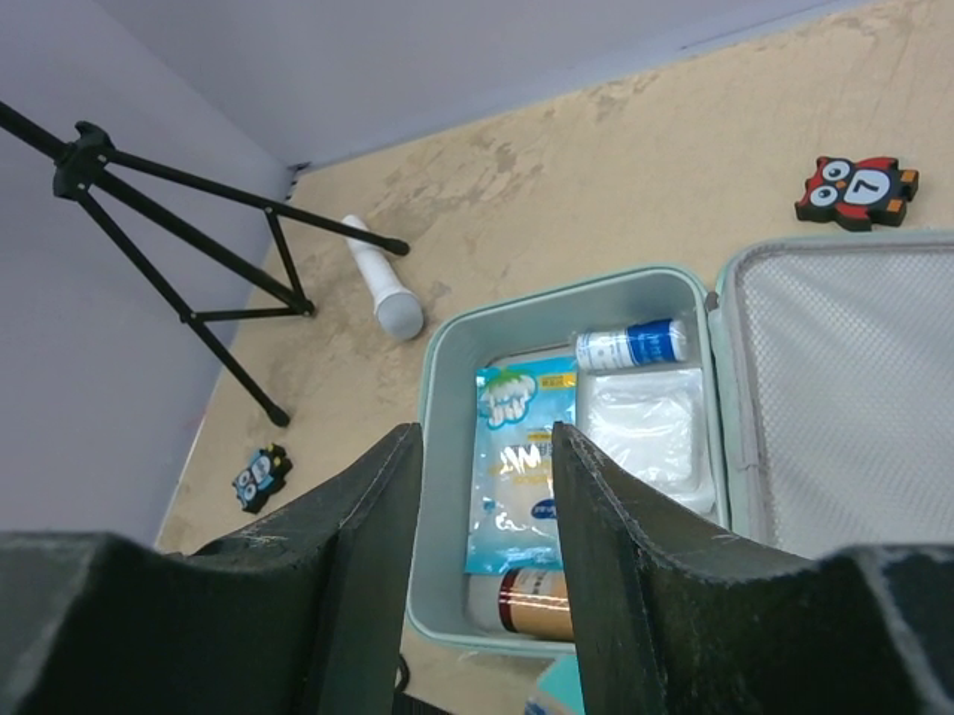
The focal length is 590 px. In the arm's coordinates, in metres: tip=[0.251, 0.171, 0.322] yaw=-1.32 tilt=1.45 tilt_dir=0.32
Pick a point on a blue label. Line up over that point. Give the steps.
Blue label: pixel (541, 510)
Spot straight below the gripper: (746, 608)
Error right in the image ≈ -0.126 m
Error up in the image ≈ 0.079 m
Image right, in the arm's axes = (cos(yaw), sin(yaw)) = (cos(-1.32), sin(-1.32)) = (0.248, -0.969)
Image up, in the arm's axes = (-sin(yaw), cos(yaw)) = (0.969, 0.248)
Move = error right × image right + error up × image up = -0.126 × (0.248, -0.969) + 0.079 × (0.969, 0.248) = (0.045, 0.142) m
New position = tip + move = (0.251, 0.171) + (0.045, 0.142) = (0.296, 0.313) m
Distance to move = √(0.045² + 0.142²) = 0.149 m
Lined up to begin with (within 0.02 m)? 0.149 ≥ 0.02, so no
